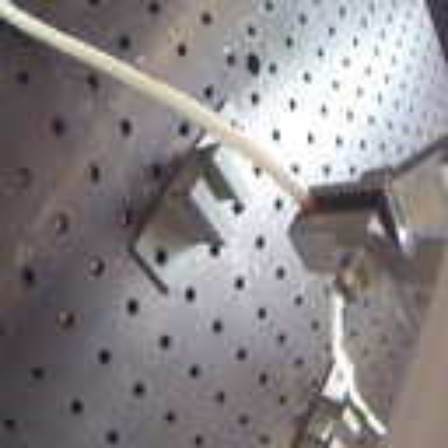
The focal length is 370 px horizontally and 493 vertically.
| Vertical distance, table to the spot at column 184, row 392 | 0 centimeters. |
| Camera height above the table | 18 centimeters. |
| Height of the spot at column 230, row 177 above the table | 3 centimeters. |
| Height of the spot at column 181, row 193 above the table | 2 centimeters. |
